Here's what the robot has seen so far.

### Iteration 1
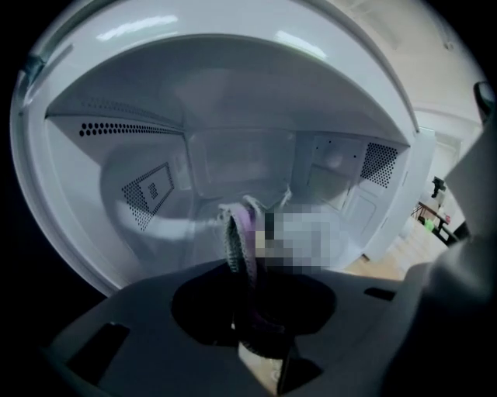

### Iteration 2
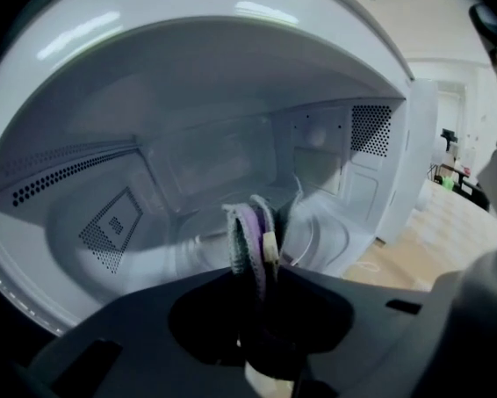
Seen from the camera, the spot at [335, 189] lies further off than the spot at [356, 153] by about 5.1 centimeters.
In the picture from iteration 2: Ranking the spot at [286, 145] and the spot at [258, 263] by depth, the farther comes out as the spot at [286, 145].
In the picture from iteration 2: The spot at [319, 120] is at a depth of 16.8 centimeters.
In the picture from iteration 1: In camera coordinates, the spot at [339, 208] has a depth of 19.5 centimeters.
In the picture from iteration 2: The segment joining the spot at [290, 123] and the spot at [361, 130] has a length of 14.0 centimeters.
